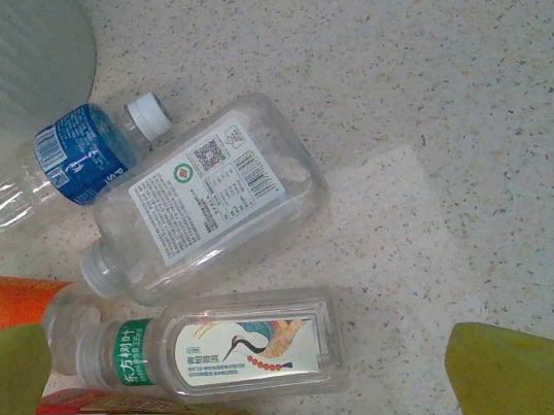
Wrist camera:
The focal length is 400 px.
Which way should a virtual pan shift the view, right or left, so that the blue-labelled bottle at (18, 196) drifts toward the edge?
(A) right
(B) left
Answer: (A) right
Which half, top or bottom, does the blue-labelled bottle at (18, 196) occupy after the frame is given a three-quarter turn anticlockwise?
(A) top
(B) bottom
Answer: (A) top
